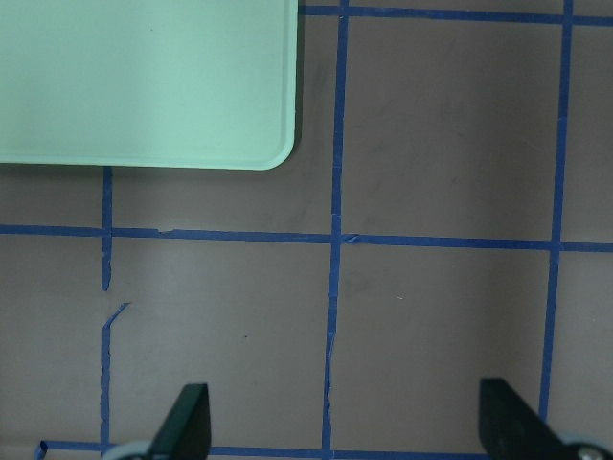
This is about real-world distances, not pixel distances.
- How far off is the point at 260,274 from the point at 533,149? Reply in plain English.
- Estimated: 32.3 cm.
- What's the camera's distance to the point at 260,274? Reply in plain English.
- I'd estimate 48.2 cm.
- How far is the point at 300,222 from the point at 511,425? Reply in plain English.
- Best guess: 36.8 cm.
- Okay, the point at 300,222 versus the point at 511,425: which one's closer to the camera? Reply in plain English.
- The point at 511,425.
